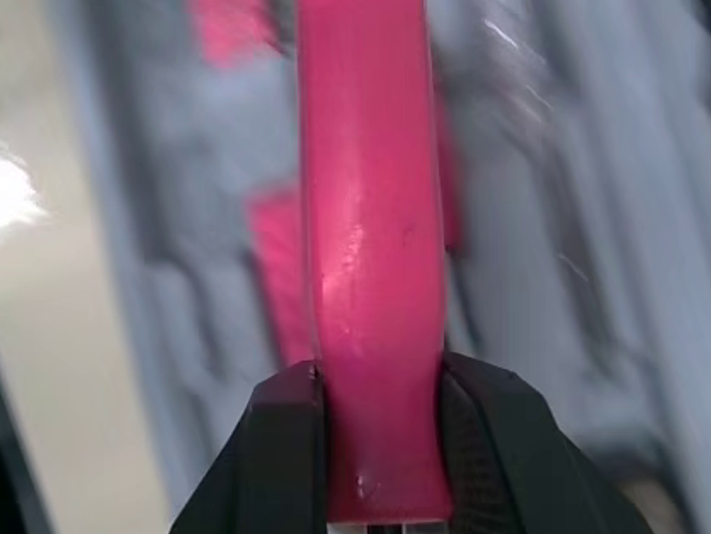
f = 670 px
What distance is the spot at pixel <657, 301> from the camera at?
A. 0.14 m B. 0.08 m
-> A. 0.14 m
From where the camera sits, does the spot at pixel <643, 485> lie nearer than the spot at pixel <368, 85>?
A. Yes B. No
-> B. No
The spot at pixel <361, 482>: more than 0.12 m from the lens or not?
A. No B. Yes
-> A. No
I'd like the distance from the camera to the spot at pixel <31, 276>.
A. 0.19 m B. 0.09 m
-> A. 0.19 m
